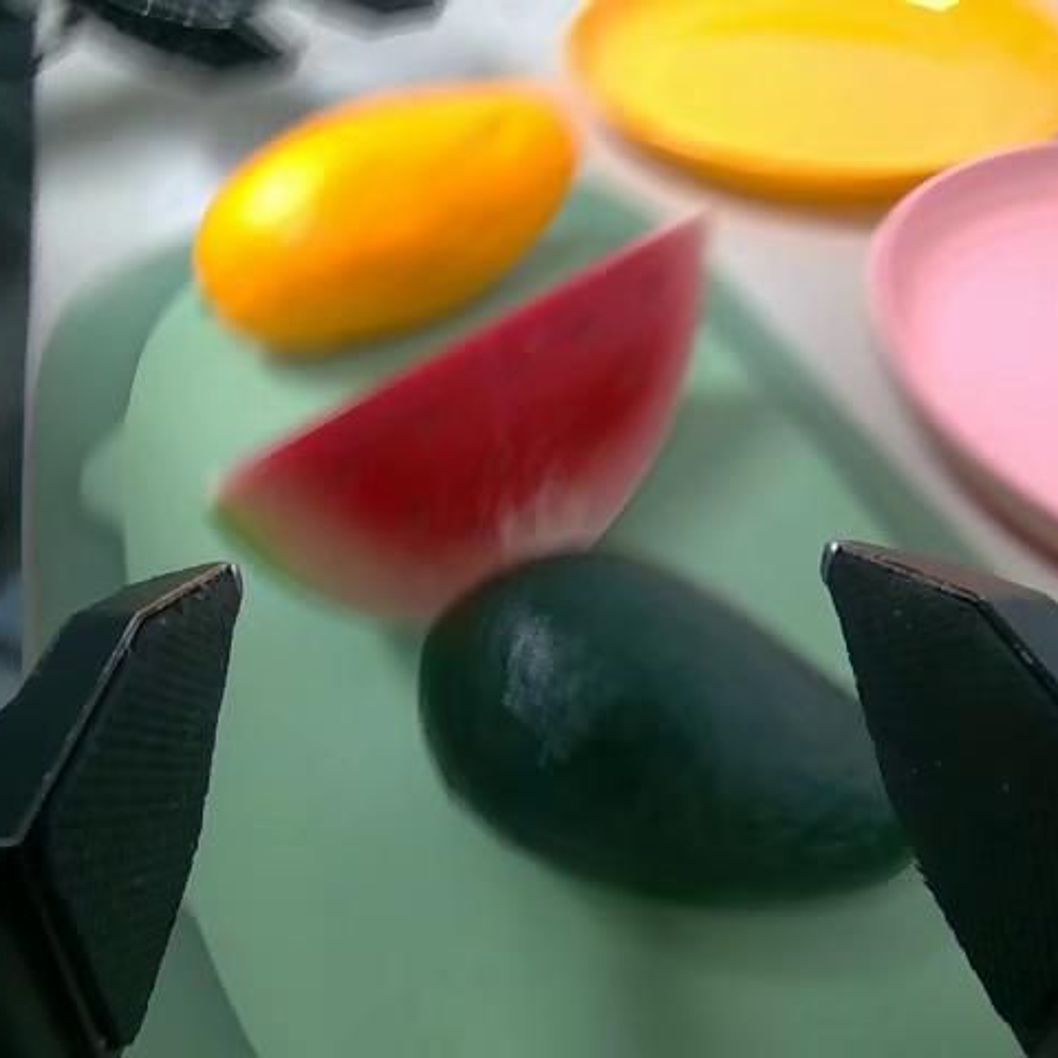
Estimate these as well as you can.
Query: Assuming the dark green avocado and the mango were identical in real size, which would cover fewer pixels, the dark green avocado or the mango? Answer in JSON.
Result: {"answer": "the mango"}
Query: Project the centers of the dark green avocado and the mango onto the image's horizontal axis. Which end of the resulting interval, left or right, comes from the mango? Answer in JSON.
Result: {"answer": "left"}
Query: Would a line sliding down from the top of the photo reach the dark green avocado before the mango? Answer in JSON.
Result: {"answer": "no"}
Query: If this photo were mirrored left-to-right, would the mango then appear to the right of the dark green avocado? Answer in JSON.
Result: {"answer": "yes"}
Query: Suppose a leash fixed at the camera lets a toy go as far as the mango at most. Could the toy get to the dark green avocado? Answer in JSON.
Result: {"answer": "yes"}
